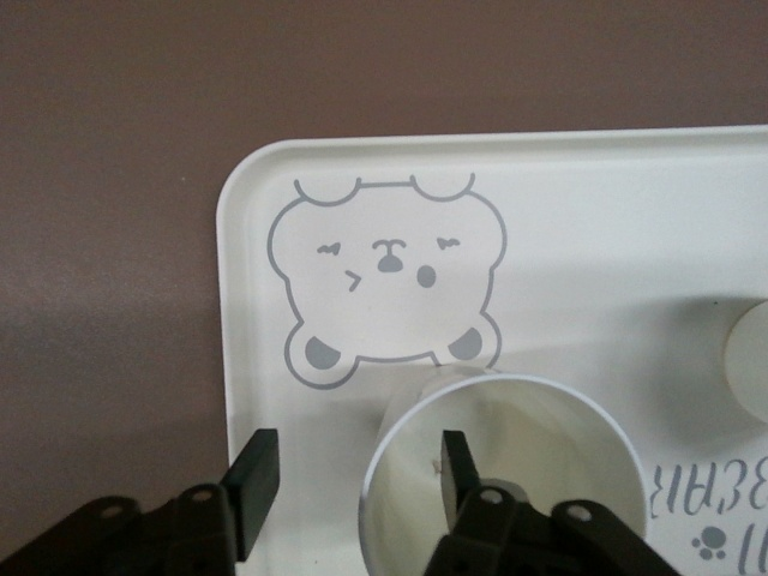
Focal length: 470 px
Fill the blank with left or right so the sentence is incorrect for the camera view: 'The gripper is not to the ___ of the cup.'
left
Someone facing the camera is told to glance toward the cup. With 12 o'clock straight ahead, should they glance nearer 3 o'clock or 9 o'clock?
9 o'clock
Suppose the left side of the image were blacked out. Would the part of the tray at <588, 261> be hidden?
no
